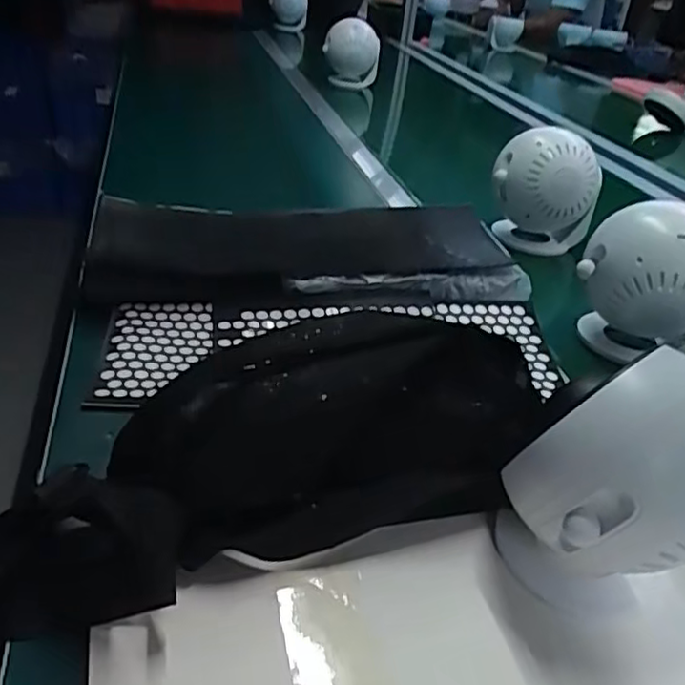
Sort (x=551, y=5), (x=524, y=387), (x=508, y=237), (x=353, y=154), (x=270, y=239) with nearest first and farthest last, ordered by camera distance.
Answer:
(x=524, y=387)
(x=270, y=239)
(x=508, y=237)
(x=353, y=154)
(x=551, y=5)

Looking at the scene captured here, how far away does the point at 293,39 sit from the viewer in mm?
2046

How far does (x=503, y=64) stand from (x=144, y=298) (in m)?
2.032

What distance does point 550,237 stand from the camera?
30.67 inches

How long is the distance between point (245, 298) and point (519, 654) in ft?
1.078

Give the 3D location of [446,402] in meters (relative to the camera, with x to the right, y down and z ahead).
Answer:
(0.059, 0.033, 0.377)

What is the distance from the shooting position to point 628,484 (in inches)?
11.63

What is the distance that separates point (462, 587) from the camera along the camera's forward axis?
0.350 metres

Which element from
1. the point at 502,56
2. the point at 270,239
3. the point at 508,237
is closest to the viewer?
the point at 270,239

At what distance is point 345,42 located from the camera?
4.410 feet

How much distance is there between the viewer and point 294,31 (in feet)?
6.496

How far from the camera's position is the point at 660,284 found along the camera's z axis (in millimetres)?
529

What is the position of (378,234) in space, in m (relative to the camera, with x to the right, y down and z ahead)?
(0.034, -0.104, 0.647)

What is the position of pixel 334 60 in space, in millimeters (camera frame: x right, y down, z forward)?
(-17, -589, 1408)

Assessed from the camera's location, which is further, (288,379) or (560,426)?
(288,379)

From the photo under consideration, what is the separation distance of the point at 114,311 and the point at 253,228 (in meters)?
0.178

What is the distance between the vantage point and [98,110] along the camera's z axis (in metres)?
2.338

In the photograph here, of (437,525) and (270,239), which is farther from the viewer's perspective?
(270,239)

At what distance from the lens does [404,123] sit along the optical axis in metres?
2.156

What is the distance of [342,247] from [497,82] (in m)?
1.990

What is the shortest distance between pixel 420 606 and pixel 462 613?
0.069 feet

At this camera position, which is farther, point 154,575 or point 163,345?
point 163,345

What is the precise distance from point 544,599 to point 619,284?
288mm
